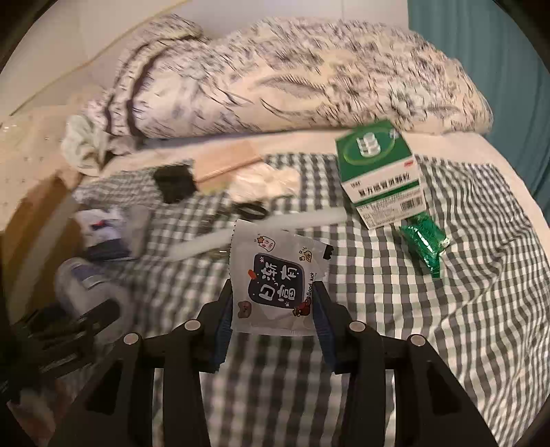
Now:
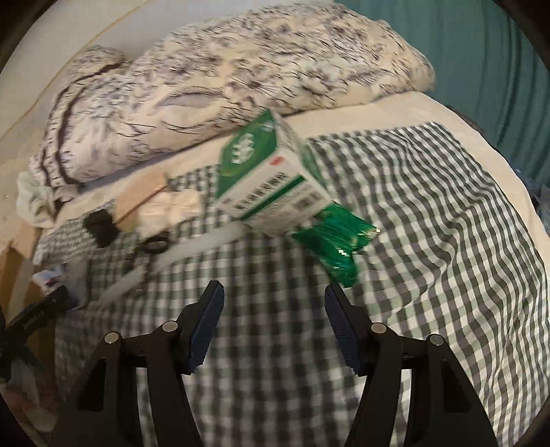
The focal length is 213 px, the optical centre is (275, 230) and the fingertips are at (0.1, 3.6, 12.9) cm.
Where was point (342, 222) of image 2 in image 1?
[432, 228]
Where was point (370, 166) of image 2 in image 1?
[448, 189]
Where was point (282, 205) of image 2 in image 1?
[393, 201]
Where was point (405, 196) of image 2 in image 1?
[469, 220]
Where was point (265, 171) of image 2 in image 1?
[397, 169]
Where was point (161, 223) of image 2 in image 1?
[261, 191]
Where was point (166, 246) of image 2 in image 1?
[263, 215]
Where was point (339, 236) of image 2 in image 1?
[430, 237]
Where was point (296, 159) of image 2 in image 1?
[416, 166]
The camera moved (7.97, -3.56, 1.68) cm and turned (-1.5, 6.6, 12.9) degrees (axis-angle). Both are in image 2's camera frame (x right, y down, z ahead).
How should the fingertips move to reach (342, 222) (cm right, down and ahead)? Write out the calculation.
In image 1: (432, 228)
Lens distortion: too large to triangulate
Estimated depth ≈ 17.7 cm
Right of the camera ≈ 5.8 cm
Down from the camera ≈ -0.7 cm
Offset = (right, down, depth) − fingertips = (5.8, -0.7, 17.7) − (0.1, 3.6, 12.9) = (5.7, -4.3, 4.8) cm
Between the fingers? no
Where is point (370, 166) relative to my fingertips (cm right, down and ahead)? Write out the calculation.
In image 1: (448, 189)
Lens distortion: too large to triangulate
Estimated depth ≈ 21.5 cm
Right of the camera ≈ 10.7 cm
Down from the camera ≈ -7.2 cm
Offset = (right, down, depth) − fingertips = (10.7, -7.2, 21.5) − (0.1, 3.6, 12.9) = (10.6, -10.8, 8.6) cm
Between the fingers? no
